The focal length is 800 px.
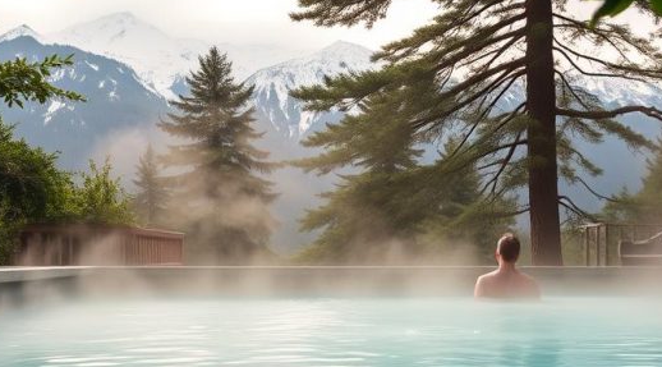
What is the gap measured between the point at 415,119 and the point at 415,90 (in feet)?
2.75

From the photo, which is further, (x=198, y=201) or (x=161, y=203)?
(x=161, y=203)

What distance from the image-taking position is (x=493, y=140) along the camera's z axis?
59.7 feet

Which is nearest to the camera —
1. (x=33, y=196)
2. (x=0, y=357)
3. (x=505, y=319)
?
(x=0, y=357)

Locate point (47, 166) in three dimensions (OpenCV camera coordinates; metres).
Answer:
(-4.77, -0.26, 13.85)

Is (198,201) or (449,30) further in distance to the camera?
(198,201)

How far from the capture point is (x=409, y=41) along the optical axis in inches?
733

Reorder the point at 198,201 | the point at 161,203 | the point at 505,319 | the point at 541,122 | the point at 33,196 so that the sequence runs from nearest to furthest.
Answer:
the point at 505,319
the point at 33,196
the point at 541,122
the point at 198,201
the point at 161,203

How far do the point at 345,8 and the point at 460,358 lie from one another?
42.8 feet

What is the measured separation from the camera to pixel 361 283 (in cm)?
1220

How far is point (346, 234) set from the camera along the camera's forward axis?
24.0m

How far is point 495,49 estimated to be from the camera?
57.6 feet

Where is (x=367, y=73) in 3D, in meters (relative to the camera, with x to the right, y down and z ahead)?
(0.80, -2.35, 17.65)

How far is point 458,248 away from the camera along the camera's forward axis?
93.1ft

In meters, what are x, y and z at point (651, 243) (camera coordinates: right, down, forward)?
(5.11, 0.96, 12.61)

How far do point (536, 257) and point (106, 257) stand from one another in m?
8.36

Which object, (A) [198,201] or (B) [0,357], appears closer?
(B) [0,357]

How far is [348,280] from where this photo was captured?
12211mm

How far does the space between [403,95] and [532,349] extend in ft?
39.2

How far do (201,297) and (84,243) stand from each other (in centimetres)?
359

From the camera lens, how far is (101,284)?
36.7 ft

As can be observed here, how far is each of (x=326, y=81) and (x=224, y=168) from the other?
66.3ft

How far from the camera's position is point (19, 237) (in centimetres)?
1342
